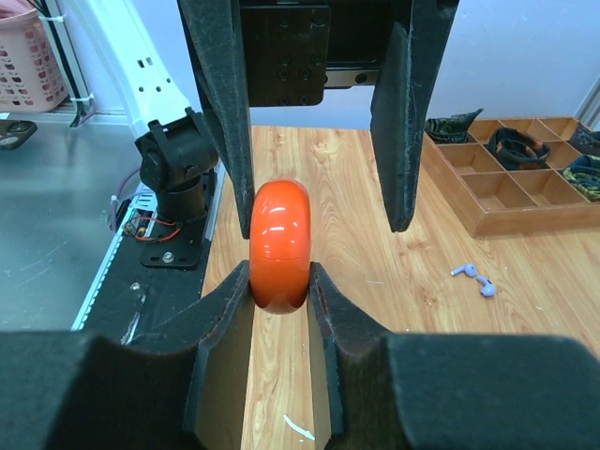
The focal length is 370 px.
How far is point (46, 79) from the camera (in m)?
0.677
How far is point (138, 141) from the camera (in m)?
0.412
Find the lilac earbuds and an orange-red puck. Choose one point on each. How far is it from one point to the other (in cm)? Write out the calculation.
Lilac earbuds: pixel (487, 290), depth ≈ 44.4 cm
Orange-red puck: pixel (279, 246), depth ≈ 11.3 cm
Gap in the image plane ≈ 25.1 cm
Depth gap = 44.4 − 11.3 = 33.1 cm
Total distance = √(gap in the image plane² + depth gap²) = √(25.1² + 33.1²) = 41.5 cm
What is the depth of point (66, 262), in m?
0.447
